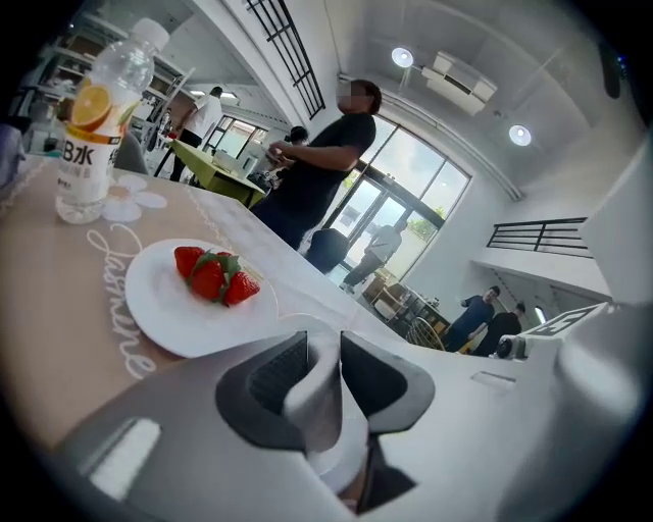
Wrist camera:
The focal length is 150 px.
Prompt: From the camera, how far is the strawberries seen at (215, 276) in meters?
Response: I'd estimate 0.12 m.

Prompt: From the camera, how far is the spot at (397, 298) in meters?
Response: I'd estimate 2.99 m.

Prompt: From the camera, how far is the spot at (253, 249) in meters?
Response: I'd estimate 0.26 m.

